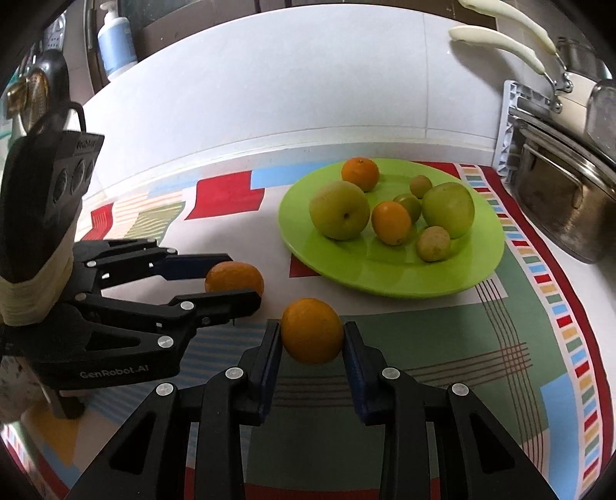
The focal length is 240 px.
Query: Now find how far pixel x=363, y=298 is from pixel x=442, y=222. (Unit: cm)
Result: 9.3 centimetres
Query: What depth does the camera see pixel x=230, y=380 at? (Unit: cm)
Result: 7.3 centimetres
Query: Along the viewing direction, how far away is pixel x=389, y=90? (Unit: cm)
Result: 23.7 centimetres
Query: Which of these two is further from the camera: pixel x=150, y=275, pixel x=442, y=222?
Result: Pixel x=442, y=222
